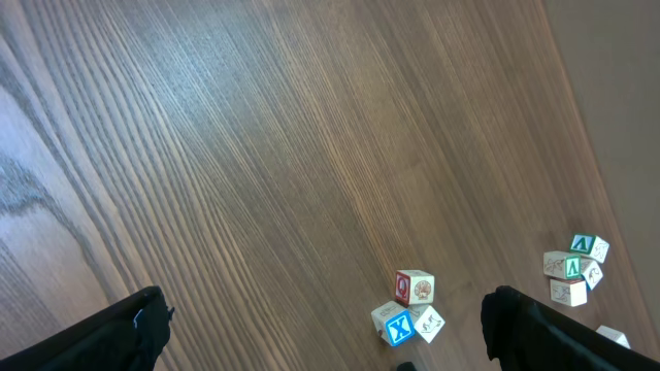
Q1. I want the one farther from the camera, the spot at x=134, y=253 or the spot at x=415, y=334.
A1. the spot at x=415, y=334

Q2. Find the depth of the spot at x=201, y=345. Use m. Round it.
A2. roughly 0.31 metres

Q3. Need the closer of the spot at x=614, y=42 and the spot at x=612, y=347 to the camera.
A3. the spot at x=612, y=347

Q4. Roughly how far is the spot at x=614, y=42 from the spot at x=201, y=345 in the actual scene (m)? Round it.
A4. roughly 0.58 metres

Q5. What's the depth of the spot at x=112, y=55 in this frame (m)? Round it.
A5. roughly 0.28 metres

Q6. Along the viewing direction, how far away is the spot at x=276, y=337 (m)? Round it.
A6. roughly 0.33 metres

